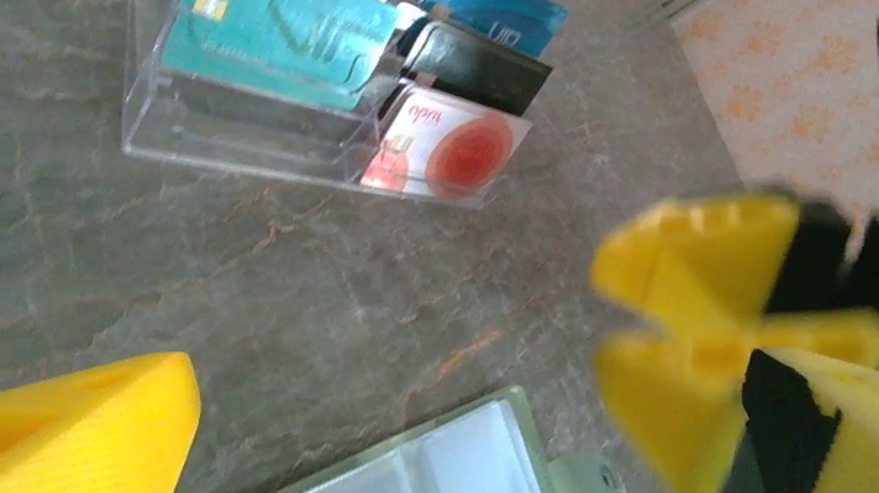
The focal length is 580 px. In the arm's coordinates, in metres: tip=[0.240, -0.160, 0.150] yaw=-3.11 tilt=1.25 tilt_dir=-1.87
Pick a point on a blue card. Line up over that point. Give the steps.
Blue card: at (485, 0)
Going straight down, the gripper lands at: (148, 483)
Offset right in the image ≈ 0.062 m
Offset up in the image ≈ 0.210 m
Image right, in the arm's axes = (cos(yaw), sin(yaw)) = (cos(-3.11), sin(-3.11)) = (-1.000, -0.032)
Image up, in the arm's axes = (-sin(yaw), cos(yaw)) = (0.032, -1.000)
Move = offset right × image right + offset up × image up = 0.062 × (-1.000, -0.032) + 0.210 × (0.032, -1.000) = (-0.055, -0.212) m
New position = tip + move = (0.240, -0.160) + (-0.055, -0.212) = (0.185, -0.372) m
Distance to move = √((-0.055)² + (-0.212)²) = 0.219 m
Lined up already (within 0.02 m)? 0.219 ≥ 0.02, so no
